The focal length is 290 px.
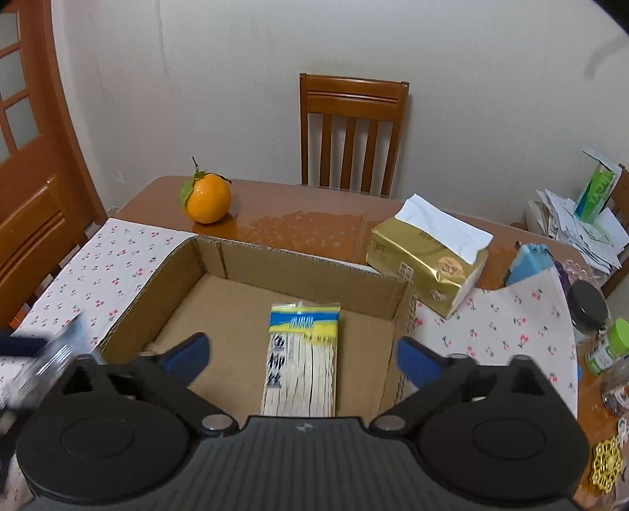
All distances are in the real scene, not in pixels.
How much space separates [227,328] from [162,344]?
2.96 inches

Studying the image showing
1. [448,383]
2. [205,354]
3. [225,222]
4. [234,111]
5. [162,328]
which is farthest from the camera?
[234,111]

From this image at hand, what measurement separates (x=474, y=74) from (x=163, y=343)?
3.734 feet

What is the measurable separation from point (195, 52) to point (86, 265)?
3.440 feet

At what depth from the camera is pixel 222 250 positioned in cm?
32.1

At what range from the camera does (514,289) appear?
31.1 centimetres

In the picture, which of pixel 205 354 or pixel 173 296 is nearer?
pixel 205 354

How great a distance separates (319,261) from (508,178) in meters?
1.081

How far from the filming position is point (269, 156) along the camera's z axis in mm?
1207

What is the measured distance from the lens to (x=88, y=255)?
41.0 cm

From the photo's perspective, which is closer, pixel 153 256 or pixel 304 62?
pixel 153 256

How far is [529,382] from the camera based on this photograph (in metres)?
0.065

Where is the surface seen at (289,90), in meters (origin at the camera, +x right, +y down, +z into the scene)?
(-0.059, -0.686, 0.973)

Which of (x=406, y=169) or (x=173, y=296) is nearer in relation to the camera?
(x=173, y=296)

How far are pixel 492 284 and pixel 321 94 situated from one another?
2.822 ft

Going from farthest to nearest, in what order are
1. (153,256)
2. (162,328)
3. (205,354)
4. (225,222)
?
(225,222) > (153,256) > (162,328) > (205,354)

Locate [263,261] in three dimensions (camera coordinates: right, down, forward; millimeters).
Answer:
(-45, -9, 313)

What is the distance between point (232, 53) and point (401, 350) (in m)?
1.226

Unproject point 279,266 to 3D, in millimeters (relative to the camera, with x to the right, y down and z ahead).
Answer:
(-27, -3, 310)

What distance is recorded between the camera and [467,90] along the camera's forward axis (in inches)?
30.14

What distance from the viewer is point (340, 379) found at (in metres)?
0.261

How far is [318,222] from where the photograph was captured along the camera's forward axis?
455 mm

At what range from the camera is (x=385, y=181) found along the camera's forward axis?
102.3 cm
